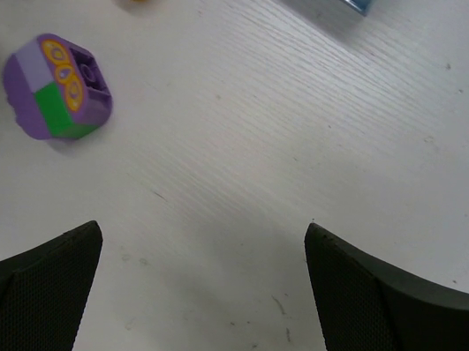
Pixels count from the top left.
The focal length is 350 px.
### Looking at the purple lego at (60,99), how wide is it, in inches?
2.5 in.

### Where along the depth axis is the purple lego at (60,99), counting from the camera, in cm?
22.7 cm.

